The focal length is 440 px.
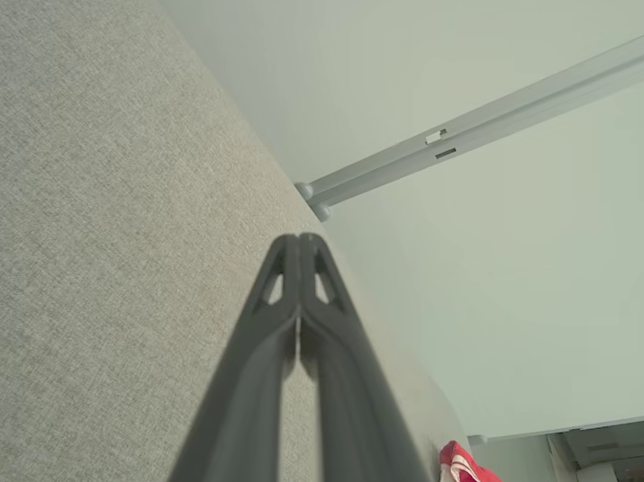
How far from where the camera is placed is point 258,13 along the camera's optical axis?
60.9cm

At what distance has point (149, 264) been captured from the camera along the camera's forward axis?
244mm

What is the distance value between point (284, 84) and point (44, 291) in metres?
0.563

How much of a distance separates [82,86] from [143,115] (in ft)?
0.151

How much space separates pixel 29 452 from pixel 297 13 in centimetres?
60.1

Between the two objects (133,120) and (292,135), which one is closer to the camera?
(133,120)

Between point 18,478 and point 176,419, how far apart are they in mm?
81

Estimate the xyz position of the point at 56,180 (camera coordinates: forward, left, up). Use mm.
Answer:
(206, 131, 30)

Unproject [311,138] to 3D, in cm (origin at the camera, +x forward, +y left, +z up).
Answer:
(73.3, 1.7, 17.3)

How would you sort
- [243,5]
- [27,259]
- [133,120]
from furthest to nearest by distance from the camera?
[243,5] > [133,120] > [27,259]

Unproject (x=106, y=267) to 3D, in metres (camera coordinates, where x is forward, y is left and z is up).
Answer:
(0.218, 0.110, -0.014)

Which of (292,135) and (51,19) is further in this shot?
(292,135)

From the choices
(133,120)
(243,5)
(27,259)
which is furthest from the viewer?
(243,5)

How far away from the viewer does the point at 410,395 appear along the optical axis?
1.832 feet

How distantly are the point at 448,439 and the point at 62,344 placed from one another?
0.567 m

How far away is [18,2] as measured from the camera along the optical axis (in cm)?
22.0

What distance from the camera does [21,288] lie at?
0.177 m

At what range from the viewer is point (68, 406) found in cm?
18.0

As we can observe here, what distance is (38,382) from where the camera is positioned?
6.76 inches

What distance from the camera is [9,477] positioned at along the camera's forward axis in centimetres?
15.4

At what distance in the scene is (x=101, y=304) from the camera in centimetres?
20.8

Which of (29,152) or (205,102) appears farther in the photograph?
(205,102)

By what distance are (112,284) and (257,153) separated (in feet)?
0.761
